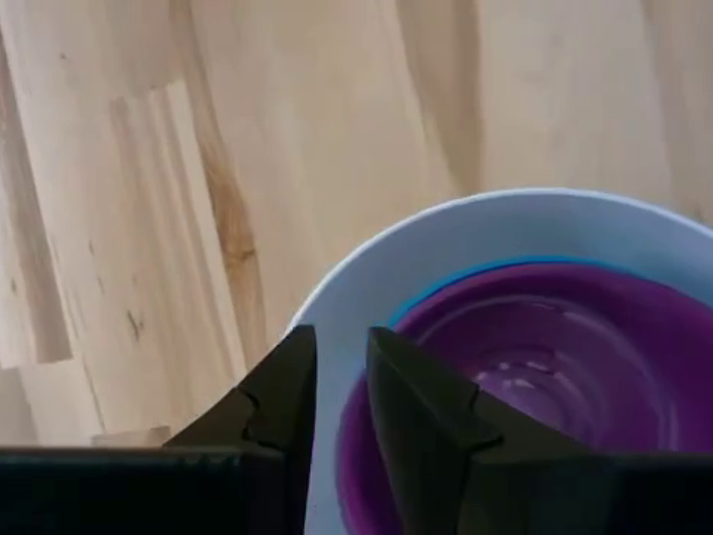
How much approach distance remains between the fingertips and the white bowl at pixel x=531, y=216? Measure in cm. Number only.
4.1
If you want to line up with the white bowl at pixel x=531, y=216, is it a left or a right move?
right
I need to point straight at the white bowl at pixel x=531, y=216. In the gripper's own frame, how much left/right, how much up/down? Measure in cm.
right by 5.9 and up by 2.3
